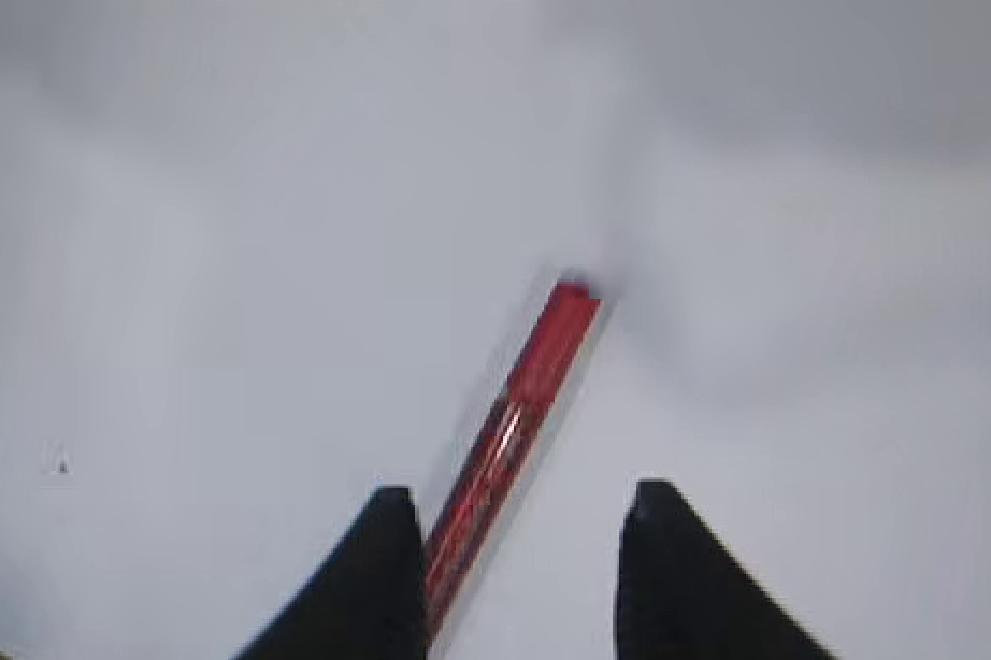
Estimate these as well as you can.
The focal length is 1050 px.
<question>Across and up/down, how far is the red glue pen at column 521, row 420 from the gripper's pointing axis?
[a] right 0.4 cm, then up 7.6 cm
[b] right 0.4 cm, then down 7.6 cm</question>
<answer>b</answer>
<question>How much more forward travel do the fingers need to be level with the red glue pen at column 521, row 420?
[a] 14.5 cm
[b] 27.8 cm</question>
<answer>a</answer>
